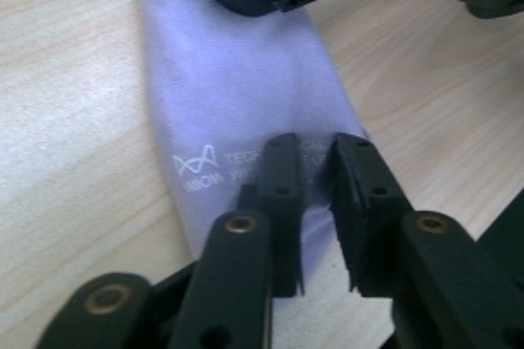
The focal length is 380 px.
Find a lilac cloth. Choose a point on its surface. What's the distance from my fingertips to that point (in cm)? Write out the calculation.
Where the fingertips would meet: at (312, 166), depth: about 11.4 cm
Lilac cloth: at (246, 85), depth: about 8.8 cm
Ahead = object depth - fingertip depth = 8.8 - 11.4 = -2.6 cm
Right of the fingertips: about -1.8 cm
Down from the fingertips: about -2.1 cm
Distance = sqrt(ahead^2 + right^2 + down^2) = sqrt((-2.6)^2 + (-1.8)^2 + (-2.1)^2) = 3.8 cm
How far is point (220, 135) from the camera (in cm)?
8.5
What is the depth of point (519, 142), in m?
0.175
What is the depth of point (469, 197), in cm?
15.9
